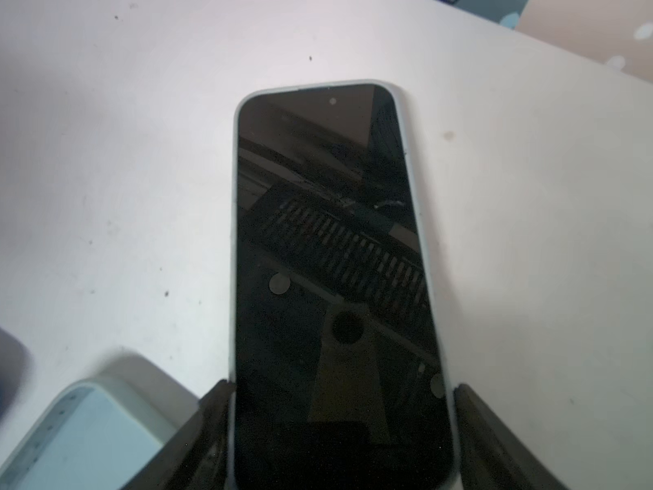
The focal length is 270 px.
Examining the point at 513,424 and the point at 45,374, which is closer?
the point at 513,424

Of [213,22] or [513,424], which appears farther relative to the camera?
[213,22]

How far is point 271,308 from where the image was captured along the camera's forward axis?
0.336 feet

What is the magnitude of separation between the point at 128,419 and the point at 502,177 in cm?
17.4

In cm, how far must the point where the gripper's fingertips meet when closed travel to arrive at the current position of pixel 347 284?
3.6

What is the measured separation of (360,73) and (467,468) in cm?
15.9

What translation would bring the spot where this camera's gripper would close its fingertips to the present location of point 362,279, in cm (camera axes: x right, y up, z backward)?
(0.8, 3.7, -0.8)

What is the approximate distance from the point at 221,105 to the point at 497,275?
5.86 inches

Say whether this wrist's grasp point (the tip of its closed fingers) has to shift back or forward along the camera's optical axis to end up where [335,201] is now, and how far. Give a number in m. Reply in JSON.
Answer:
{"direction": "forward", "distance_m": 0.019}

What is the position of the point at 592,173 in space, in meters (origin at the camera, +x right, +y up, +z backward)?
(0.120, 0.030, -0.115)

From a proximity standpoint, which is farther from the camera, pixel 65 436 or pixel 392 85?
pixel 392 85

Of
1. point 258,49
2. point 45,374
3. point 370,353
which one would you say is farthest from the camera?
point 258,49

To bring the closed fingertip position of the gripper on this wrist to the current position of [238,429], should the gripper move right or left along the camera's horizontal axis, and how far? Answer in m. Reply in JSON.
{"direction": "left", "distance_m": 0.033}

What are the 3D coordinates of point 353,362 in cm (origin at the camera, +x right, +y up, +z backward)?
(1.0, -3.8, -9.4)

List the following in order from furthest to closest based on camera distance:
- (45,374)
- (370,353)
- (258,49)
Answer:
(258,49), (45,374), (370,353)

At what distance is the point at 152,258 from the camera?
0.407 ft

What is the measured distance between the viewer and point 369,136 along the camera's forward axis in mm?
122

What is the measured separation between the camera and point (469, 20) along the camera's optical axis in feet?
0.469

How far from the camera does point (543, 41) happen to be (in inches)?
5.66

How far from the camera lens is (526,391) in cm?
9.8

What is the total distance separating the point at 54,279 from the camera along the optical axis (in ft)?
0.413

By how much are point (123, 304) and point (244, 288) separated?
0.056m

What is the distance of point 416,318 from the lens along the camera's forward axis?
0.097 metres

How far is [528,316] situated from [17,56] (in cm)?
28.4

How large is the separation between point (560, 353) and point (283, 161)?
13.2 cm

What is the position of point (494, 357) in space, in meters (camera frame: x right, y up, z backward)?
(0.064, -0.040, -0.101)

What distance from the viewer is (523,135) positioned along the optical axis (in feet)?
0.403
